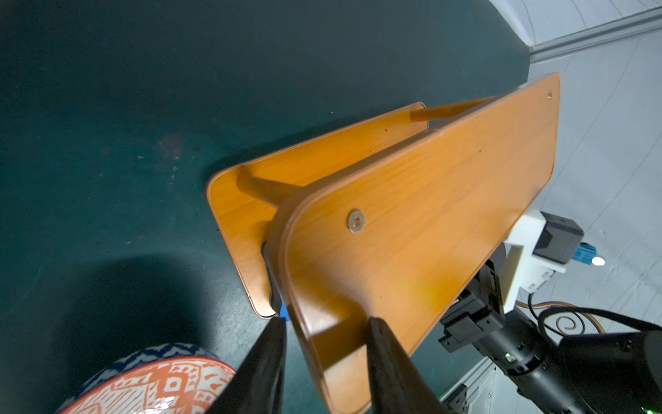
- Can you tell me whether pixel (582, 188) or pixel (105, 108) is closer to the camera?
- Pixel (105, 108).
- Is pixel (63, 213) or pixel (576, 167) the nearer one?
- Pixel (63, 213).
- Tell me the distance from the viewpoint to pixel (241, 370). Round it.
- About 7 centimetres.
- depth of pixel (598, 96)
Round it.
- About 48 centimetres.
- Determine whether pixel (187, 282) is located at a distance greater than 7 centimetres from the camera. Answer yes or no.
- Yes.
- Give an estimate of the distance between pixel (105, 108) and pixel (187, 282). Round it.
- About 12 centimetres.
